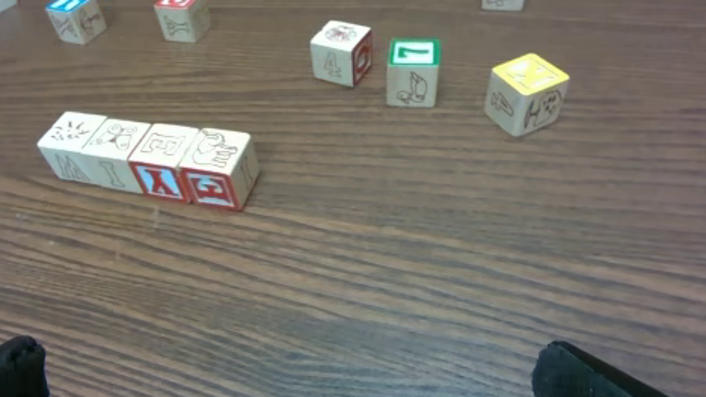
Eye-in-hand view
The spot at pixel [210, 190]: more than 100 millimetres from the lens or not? Yes.
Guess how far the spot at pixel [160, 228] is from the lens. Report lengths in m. Around 0.252 metres.
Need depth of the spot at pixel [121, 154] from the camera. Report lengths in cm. Around 24.8 centimetres.
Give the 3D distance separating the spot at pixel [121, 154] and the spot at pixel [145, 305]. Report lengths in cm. Around 8.2 centimetres.
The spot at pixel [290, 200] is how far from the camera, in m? Around 0.261 metres.
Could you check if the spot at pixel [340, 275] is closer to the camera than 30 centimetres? Yes.
